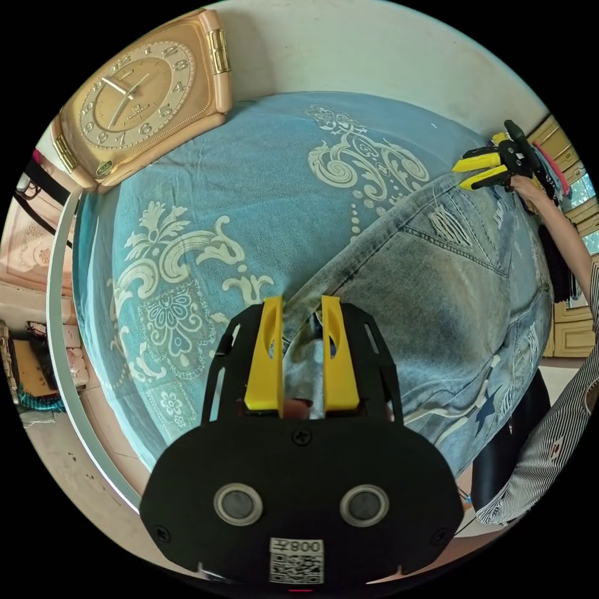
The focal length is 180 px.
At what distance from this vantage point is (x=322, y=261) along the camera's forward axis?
0.23 m

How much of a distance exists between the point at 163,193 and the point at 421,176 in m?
0.51

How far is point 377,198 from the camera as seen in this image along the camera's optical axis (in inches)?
9.48

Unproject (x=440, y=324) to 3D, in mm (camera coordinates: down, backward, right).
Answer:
(33, -206, 201)

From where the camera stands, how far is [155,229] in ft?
0.70

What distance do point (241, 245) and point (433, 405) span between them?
37.6 centimetres

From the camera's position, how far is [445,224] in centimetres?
23.1

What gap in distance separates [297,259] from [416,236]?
18.1 centimetres

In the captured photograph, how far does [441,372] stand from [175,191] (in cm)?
52.7

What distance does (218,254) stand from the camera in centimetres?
21.8

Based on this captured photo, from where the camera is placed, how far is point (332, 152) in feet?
0.80

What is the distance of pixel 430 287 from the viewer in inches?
8.33

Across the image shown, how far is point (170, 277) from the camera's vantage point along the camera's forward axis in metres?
0.21

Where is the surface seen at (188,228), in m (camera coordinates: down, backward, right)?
(-0.112, -0.218, -0.172)

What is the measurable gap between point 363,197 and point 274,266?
0.18 m

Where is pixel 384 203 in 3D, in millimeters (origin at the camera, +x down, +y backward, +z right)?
(-162, -241, 136)

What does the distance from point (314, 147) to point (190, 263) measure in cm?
29.2

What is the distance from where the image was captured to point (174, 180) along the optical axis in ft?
0.73
